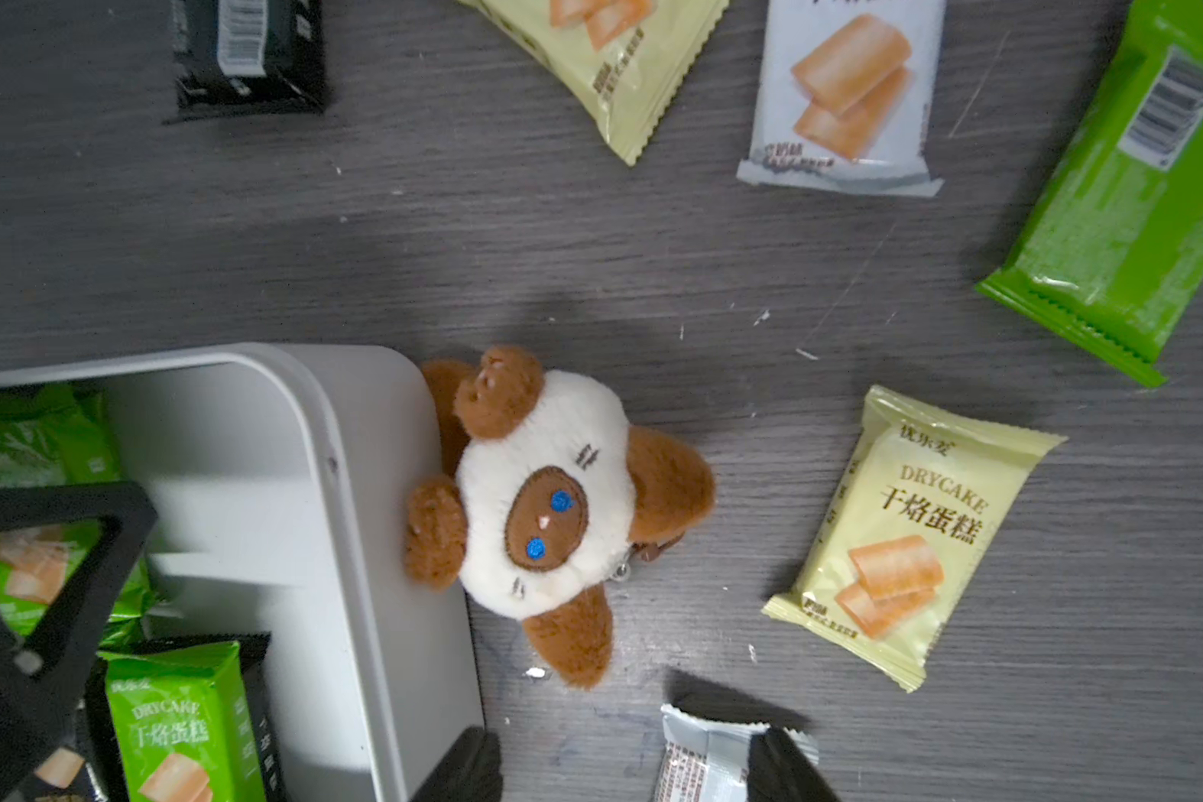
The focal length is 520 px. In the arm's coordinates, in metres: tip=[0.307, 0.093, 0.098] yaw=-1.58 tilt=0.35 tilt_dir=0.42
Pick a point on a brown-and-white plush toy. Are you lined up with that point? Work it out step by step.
Brown-and-white plush toy: at (554, 486)
Where the gripper would land: (680, 571)
Gap right in the picture ≈ -0.033 m
Gap up in the picture ≈ 0.035 m
Picture right, in the arm's axes = (cos(yaw), sin(yaw)) = (cos(-1.58), sin(-1.58)) = (-0.009, -1.000)
Picture up, in the arm's axes = (-sin(yaw), cos(yaw)) = (1.000, -0.009)
Move = gap right * picture right + gap up * picture up = -0.033 * (-0.009, -1.000) + 0.035 * (1.000, -0.009) = (0.035, 0.033) m
Goal = tip + move = (0.307, 0.093) + (0.035, 0.033) = (0.342, 0.126) m
Distance to move = sqrt(0.035^2 + 0.033^2) = 0.048 m
Lined up (within 0.02 m)? 0.048 >= 0.02, so no
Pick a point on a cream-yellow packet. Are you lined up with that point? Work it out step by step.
Cream-yellow packet: at (917, 536)
Where the gripper would land: (680, 571)
Gap right in the picture ≈ 0.073 m
Gap up in the picture ≈ 0.020 m
Picture right, in the arm's axes = (cos(yaw), sin(yaw)) = (cos(-1.58), sin(-1.58)) = (-0.009, -1.000)
Picture up, in the arm's axes = (-sin(yaw), cos(yaw)) = (1.000, -0.009)
Move = gap right * picture right + gap up * picture up = 0.073 * (-0.009, -1.000) + 0.020 * (1.000, -0.009) = (0.019, -0.073) m
Goal = tip + move = (0.307, 0.093) + (0.019, -0.073) = (0.326, 0.020) m
Distance to move = sqrt(0.019^2 + (-0.073)^2) = 0.075 m
Lined up (within 0.02 m)? 0.075 >= 0.02, so no
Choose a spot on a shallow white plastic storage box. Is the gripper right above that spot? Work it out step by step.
Shallow white plastic storage box: at (393, 505)
Where the gripper would land: (680, 571)
Gap right in the picture ≈ -0.082 m
Gap up in the picture ≈ 0.027 m
Picture right, in the arm's axes = (cos(yaw), sin(yaw)) = (cos(-1.58), sin(-1.58)) = (-0.009, -1.000)
Picture up, in the arm's axes = (-sin(yaw), cos(yaw)) = (1.000, -0.009)
Move = gap right * picture right + gap up * picture up = -0.082 * (-0.009, -1.000) + 0.027 * (1.000, -0.009) = (0.028, 0.082) m
Goal = tip + move = (0.307, 0.093) + (0.028, 0.082) = (0.335, 0.175) m
Distance to move = sqrt(0.028^2 + 0.082^2) = 0.087 m
Lined up (within 0.02 m)? 0.087 >= 0.02, so no
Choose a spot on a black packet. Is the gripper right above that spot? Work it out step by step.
Black packet: at (72, 796)
Where the gripper would land: (680, 571)
Gap right in the picture ≈ -0.218 m
Gap up in the picture ≈ -0.081 m
Picture right, in the arm's axes = (cos(yaw), sin(yaw)) = (cos(-1.58), sin(-1.58)) = (-0.009, -1.000)
Picture up, in the arm's axes = (-sin(yaw), cos(yaw)) = (1.000, -0.009)
Move = gap right * picture right + gap up * picture up = -0.218 * (-0.009, -1.000) + (-0.081) * (1.000, -0.009) = (-0.079, 0.219) m
Goal = tip + move = (0.307, 0.093) + (-0.079, 0.219) = (0.228, 0.312) m
Distance to move = sqrt((-0.079)^2 + 0.219^2) = 0.233 m
Lined up (within 0.02 m)? 0.233 >= 0.02, so no
